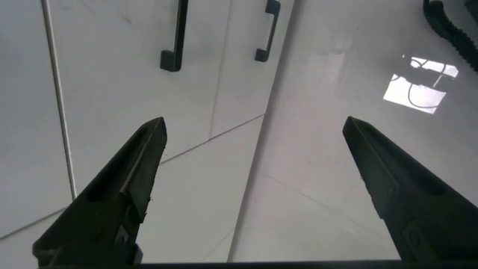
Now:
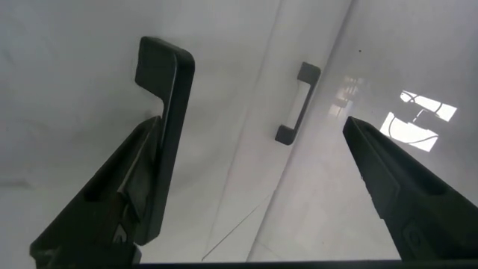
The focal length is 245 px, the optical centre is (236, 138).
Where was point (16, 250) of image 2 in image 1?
[127, 70]
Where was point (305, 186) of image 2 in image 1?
[299, 119]
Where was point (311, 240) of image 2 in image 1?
[307, 164]
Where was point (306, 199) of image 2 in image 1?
[301, 130]
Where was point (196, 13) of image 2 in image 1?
out of view
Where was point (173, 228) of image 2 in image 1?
[196, 103]
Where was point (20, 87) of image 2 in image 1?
out of view
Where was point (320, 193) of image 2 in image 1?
[311, 123]
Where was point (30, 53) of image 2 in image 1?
out of view
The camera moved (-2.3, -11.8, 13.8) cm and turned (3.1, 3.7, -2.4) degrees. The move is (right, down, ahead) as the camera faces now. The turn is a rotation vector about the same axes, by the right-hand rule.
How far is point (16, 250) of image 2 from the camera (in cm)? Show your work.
In image 1: (127, 70)
Lens distortion: small
Corrected for the turn = (127, 70) rotated by (-3.1, -3.7, 2.4) degrees = (112, 77)
Parallax in y = 77 − 250 = -173 px
Pixels from centre = 77 − 138 = -61 px
Depth = (focal length × move down − pixels from centre × move ahead) / parallax = (245 × (-11.8) − (-61) × 13.8) / (-173) = (-2891 − (-841.8)) / (-173) = -2049.2 / (-173) = 11.8 cm
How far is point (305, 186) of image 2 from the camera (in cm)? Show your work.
In image 1: (299, 119)
Lens distortion: small
Corrected for the turn = (299, 119) rotated by (-3.1, -3.7, 2.4) degrees = (283, 135)
Parallax in y = 135 − 186 = -51 px
Pixels from centre = 135 − 138 = -3 px
Depth = (focal length × move down − pixels from centre × move ahead) / parallax = (245 × (-11.8) − (-3) × 13.8) / (-51) = (-2891 − (-41.4)) / (-51) = -2849.6 / (-51) = 55.9 cm
